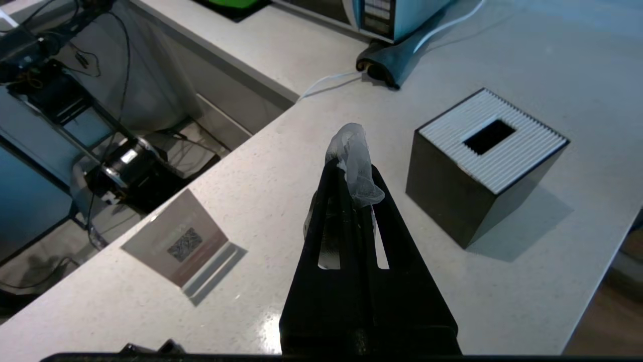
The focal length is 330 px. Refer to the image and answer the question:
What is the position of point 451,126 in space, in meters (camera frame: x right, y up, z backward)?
(0.170, 0.074, -0.427)

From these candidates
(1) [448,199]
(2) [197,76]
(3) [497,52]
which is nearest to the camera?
(1) [448,199]

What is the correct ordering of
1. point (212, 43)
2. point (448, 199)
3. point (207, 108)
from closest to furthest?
point (448, 199), point (212, 43), point (207, 108)

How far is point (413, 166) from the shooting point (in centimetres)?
47.9

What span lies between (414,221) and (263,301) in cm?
26.3

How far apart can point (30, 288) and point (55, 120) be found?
0.906 m

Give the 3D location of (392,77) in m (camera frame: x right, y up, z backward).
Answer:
(0.144, 0.216, -0.663)

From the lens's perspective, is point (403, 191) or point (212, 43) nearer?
point (403, 191)

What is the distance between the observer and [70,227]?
166.6 cm

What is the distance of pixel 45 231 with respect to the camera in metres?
1.671

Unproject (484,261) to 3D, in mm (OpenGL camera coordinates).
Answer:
(238, -114, -475)

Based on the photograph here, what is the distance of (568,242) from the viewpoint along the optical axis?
47.6cm

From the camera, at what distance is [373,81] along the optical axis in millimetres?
724

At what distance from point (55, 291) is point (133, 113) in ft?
4.269

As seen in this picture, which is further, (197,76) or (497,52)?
(197,76)

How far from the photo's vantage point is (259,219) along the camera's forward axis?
55.6cm

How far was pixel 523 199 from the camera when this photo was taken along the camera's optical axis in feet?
1.628

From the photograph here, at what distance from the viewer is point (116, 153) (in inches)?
47.95

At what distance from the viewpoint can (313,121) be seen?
0.675m

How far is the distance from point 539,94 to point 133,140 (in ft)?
4.270

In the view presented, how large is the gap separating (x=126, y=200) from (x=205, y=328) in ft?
3.879

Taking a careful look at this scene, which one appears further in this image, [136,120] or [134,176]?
[136,120]

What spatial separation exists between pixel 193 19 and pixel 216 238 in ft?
2.537
